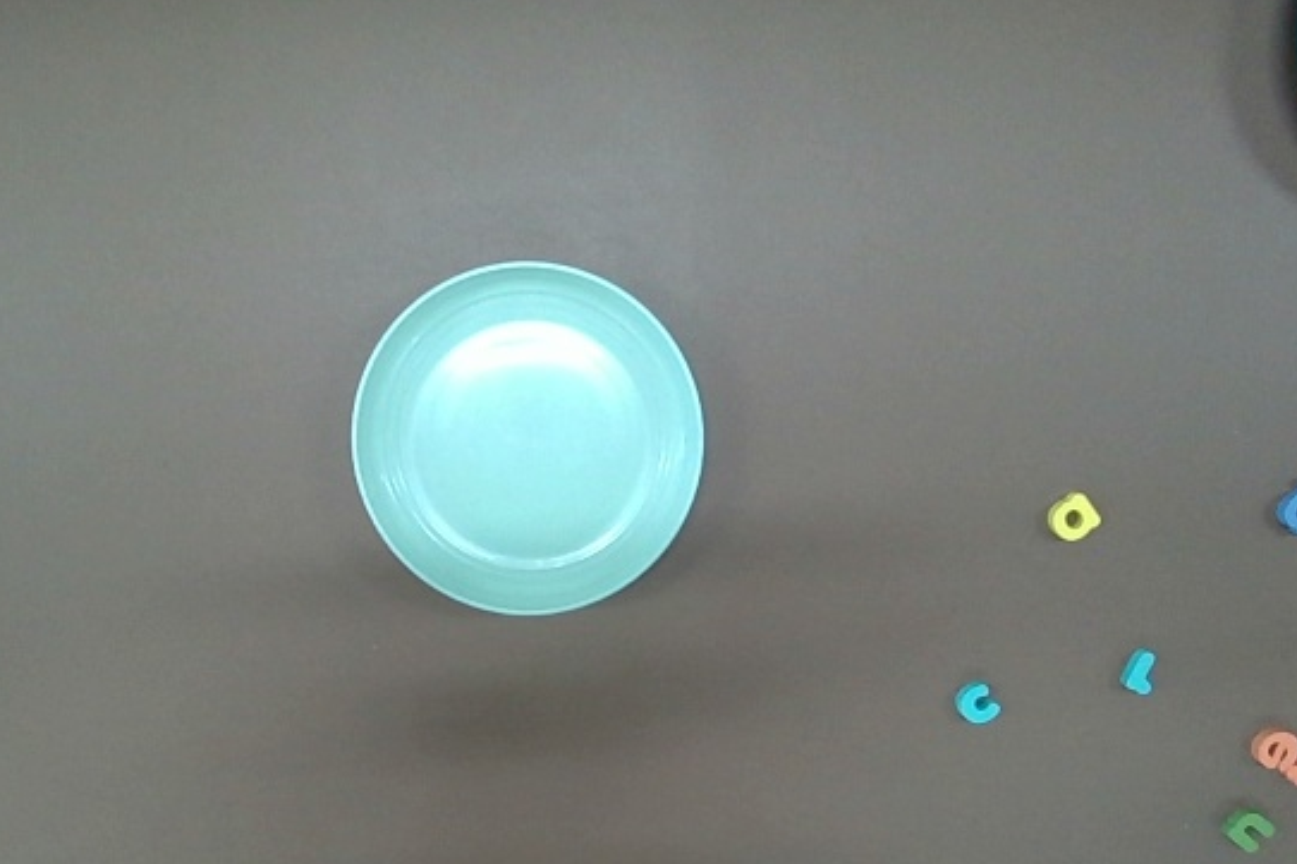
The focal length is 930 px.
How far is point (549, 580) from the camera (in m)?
0.548
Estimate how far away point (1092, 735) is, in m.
0.582
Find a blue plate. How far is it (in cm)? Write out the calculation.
Pixel: (527, 405)
Edges: (352, 439), (702, 439)
Apparent span = 702 − 352 = 350 px
True span ≈ 19.7 cm
Depth = focal length × true span ÷ apparent span = 930 × 19.7 ÷ 350 = 52.3 cm
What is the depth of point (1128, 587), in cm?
56.1
